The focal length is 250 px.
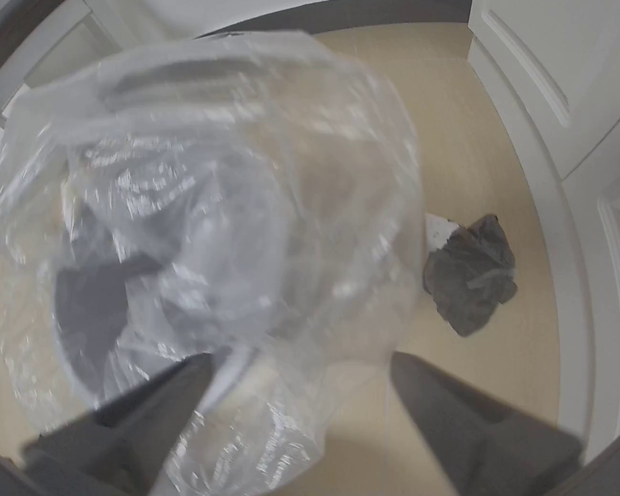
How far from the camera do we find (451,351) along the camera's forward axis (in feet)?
0.97

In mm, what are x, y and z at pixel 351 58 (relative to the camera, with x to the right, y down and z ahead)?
(105, -455, 497)

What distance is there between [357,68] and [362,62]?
28 millimetres

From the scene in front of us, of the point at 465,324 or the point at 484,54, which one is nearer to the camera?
the point at 465,324

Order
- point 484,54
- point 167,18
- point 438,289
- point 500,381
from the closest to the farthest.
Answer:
point 438,289 → point 500,381 → point 484,54 → point 167,18

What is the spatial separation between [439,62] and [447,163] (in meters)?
0.30

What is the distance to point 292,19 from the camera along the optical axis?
20.48 inches

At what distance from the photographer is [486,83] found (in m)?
0.38

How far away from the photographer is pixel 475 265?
0.18 metres

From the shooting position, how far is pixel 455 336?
0.30 m

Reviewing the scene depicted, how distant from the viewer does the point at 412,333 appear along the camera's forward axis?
1.026ft

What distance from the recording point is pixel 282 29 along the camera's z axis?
1.791ft

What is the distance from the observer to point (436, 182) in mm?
365

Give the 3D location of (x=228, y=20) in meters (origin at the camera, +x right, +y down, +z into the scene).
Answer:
(-0.225, -0.640, 0.512)

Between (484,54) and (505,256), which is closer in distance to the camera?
(505,256)

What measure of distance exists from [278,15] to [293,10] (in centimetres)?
4.4

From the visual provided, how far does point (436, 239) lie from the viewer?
0.29 meters

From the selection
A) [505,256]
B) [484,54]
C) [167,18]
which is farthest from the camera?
[167,18]

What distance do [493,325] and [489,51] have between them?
1.554 feet

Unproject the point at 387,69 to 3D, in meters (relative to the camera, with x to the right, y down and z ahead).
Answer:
(0.180, -0.397, 0.463)

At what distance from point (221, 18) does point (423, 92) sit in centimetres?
58.8

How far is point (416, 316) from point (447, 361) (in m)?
0.07

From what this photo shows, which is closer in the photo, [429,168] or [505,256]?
[505,256]
